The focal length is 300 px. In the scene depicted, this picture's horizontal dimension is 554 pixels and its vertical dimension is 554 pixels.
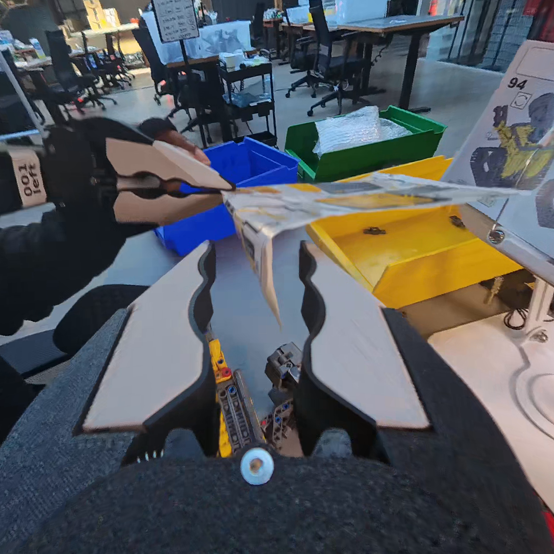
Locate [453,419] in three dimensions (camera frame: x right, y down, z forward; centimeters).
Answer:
(3.7, 3.0, 6.6)

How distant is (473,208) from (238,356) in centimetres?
30.3

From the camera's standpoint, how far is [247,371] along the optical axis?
1.196 ft

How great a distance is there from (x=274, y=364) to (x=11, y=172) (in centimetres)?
25.0

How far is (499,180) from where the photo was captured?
275mm

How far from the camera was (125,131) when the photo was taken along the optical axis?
205 millimetres

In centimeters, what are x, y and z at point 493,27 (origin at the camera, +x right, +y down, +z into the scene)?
(292.7, -342.7, 423.3)

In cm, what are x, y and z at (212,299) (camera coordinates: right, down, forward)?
(-10.3, 3.5, 46.0)

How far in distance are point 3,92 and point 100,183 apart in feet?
12.555

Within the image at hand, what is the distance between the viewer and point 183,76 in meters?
3.107

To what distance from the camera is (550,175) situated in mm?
237

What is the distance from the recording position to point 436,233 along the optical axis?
0.533m

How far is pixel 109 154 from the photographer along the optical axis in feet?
0.704

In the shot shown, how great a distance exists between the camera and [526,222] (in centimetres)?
24.4

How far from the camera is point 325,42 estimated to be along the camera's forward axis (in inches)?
117.57

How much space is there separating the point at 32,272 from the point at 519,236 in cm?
49.0

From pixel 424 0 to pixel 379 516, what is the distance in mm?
7003

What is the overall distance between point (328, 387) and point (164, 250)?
1.814ft
